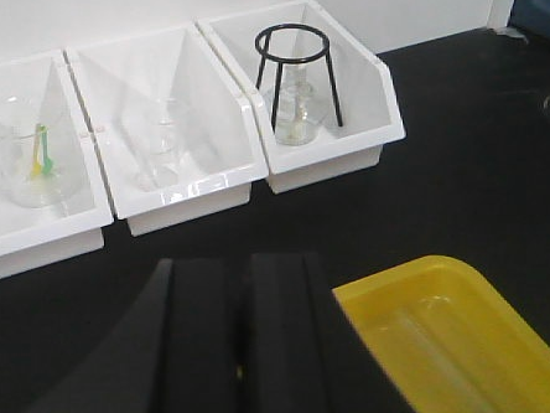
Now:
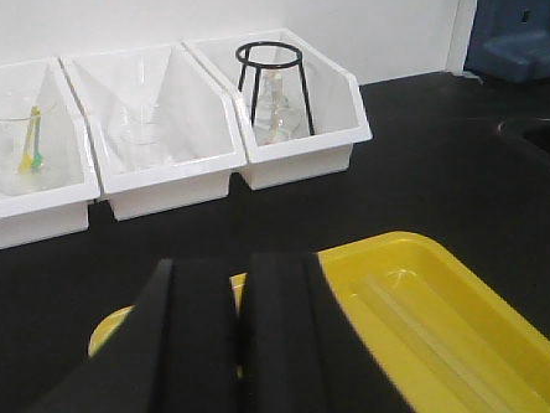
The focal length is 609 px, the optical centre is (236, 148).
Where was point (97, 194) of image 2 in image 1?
[110, 220]
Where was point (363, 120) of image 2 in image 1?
[395, 116]
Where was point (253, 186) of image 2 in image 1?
[275, 190]
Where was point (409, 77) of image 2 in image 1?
[446, 37]
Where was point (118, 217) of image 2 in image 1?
[135, 233]
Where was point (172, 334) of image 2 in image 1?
on the gripper
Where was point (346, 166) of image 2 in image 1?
[375, 163]
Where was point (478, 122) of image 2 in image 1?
[523, 96]
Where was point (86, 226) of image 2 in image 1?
[101, 245]
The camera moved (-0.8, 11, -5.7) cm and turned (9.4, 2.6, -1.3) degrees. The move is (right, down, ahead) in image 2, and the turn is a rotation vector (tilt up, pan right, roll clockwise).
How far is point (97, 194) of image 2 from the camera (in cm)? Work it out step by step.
Match in image 1: (110, 220)
Lens distortion: small
With the camera's turn undone = (110, 220) rotated by (-9.4, -2.6, 1.3) degrees = (73, 322)
Disparity in y = 322 - 194 = 128 px
Pixels from centre = 322 - 148 = 174 px
Depth = (focal length * move down - pixels from centre * move ahead) / disparity = (609 * 11 - 174 * (-5.7)) / 128 = (6699 - (-991.8)) / 128 = 7690.8 / 128 = 60.1 cm
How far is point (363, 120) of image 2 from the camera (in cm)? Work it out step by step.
Match in image 1: (395, 116)
Lens distortion: small
With the camera's turn undone = (395, 116) rotated by (-9.4, -2.6, 1.3) degrees = (366, 219)
Disparity in y = 219 - 120 = 99 px
Pixels from centre = 219 - 148 = 71 px
Depth = (focal length * move down - pixels from centre * move ahead) / disparity = (609 * 11 - 71 * (-5.7)) / 99 = (6699 - (-404.7)) / 99 = 7103.7 / 99 = 71.8 cm
